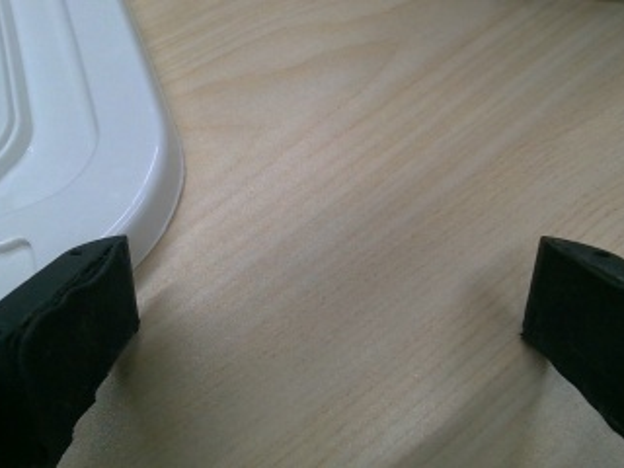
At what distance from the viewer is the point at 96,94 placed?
0.113 meters

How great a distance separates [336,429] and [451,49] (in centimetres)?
12.3

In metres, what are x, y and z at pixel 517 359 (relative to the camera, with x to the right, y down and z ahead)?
(0.047, 0.029, 0.099)

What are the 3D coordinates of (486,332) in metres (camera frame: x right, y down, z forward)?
(0.041, 0.023, 0.101)

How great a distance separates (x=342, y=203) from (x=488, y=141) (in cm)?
4.9

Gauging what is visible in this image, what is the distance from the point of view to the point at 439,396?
0.309 ft

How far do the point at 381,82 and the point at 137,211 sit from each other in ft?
0.278

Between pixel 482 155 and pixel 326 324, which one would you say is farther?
pixel 482 155

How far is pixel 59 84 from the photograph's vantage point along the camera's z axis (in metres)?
0.120

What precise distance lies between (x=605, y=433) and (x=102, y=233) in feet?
0.388

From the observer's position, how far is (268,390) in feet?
0.305

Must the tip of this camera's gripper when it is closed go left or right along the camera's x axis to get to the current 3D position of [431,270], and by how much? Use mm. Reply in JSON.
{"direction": "right", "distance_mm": 25}

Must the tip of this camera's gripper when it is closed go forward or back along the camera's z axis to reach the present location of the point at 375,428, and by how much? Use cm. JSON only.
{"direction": "back", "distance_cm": 2.3}

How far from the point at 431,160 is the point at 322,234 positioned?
0.040 meters

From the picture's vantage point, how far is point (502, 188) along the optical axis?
0.119 meters

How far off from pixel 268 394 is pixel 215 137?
0.073 metres

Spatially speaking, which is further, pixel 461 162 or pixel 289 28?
pixel 289 28

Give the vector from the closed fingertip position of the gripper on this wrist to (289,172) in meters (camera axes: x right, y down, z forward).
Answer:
(-0.011, -0.025, 0.005)

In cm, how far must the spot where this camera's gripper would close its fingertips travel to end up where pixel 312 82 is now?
5.9

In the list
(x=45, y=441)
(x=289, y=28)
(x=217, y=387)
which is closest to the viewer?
(x=45, y=441)

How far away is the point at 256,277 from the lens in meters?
0.104

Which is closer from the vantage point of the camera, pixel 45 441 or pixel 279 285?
pixel 45 441

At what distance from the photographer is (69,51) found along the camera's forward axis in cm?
12.5

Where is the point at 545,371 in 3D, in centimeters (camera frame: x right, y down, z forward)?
(5.3, 3.1, 9.8)

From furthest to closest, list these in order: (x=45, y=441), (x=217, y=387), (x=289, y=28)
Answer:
(x=289, y=28) → (x=217, y=387) → (x=45, y=441)

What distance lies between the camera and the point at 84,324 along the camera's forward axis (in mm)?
68

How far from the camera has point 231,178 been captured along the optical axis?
0.117 metres
